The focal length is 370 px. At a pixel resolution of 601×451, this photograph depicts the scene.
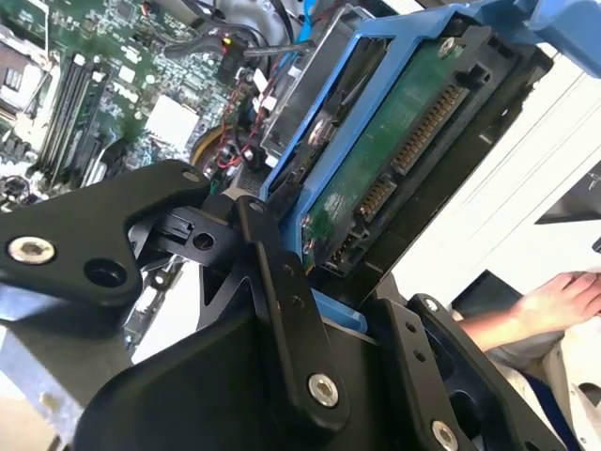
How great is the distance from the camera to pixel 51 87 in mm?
401

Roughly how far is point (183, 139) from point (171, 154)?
0.02 metres

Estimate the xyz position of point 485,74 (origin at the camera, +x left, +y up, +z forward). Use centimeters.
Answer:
(-4.6, 3.7, 9.1)

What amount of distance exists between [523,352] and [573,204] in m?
0.62

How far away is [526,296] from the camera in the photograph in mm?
816

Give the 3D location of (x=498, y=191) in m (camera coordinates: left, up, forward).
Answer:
(-0.271, 0.044, 0.504)

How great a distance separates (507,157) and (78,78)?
1.699ft

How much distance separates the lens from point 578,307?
0.75 m

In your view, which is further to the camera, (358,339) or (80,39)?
(80,39)

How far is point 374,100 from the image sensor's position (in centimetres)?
11.9

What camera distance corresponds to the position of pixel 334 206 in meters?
0.12

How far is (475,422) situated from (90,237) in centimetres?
10.1

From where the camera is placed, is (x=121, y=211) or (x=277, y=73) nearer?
(x=121, y=211)

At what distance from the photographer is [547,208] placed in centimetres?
52.5

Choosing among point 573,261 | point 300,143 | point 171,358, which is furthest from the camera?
point 573,261

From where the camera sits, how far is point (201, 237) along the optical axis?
10.9cm

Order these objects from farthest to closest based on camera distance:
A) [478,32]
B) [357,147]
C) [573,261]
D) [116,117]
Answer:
[573,261], [116,117], [357,147], [478,32]

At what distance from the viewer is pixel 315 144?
155mm

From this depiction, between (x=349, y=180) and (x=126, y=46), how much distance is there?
375 millimetres

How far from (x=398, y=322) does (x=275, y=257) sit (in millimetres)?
37

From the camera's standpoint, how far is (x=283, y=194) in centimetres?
14.1

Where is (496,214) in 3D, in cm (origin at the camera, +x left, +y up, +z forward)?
(-28.0, 1.3, 52.5)

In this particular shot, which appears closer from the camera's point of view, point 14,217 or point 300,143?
point 14,217
